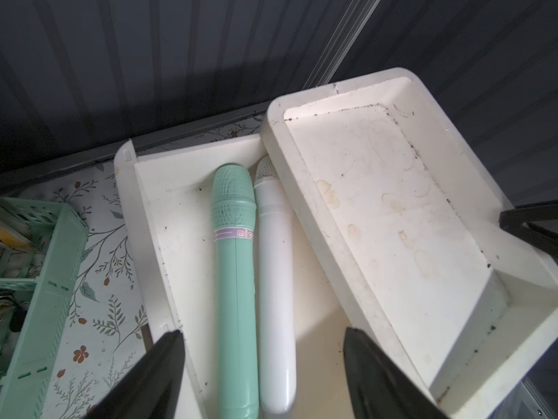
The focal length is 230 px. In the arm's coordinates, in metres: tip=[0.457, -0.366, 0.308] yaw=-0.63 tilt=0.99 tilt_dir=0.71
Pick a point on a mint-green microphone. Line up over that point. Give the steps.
Mint-green microphone: at (234, 207)
Where the gripper would land: (231, 341)
Offset right in the picture: about 0.000 m
Offset up in the picture: about 0.092 m
Picture right, in the arm's axes = (cos(yaw), sin(yaw)) = (cos(-0.63), sin(-0.63)) = (0.808, -0.589)
Picture up, in the arm's axes = (-sin(yaw), cos(yaw)) = (0.589, 0.808)
Move = offset right * picture right + offset up * picture up = 0.000 * (0.808, -0.589) + 0.092 * (0.589, 0.808) = (0.054, 0.074) m
Target = tip + move = (0.457, -0.366) + (0.054, 0.074) = (0.511, -0.292) m
Distance to move = sqrt(0.054^2 + 0.074^2) = 0.092 m
Lined up already (within 0.02 m)? 0.092 >= 0.02, so no
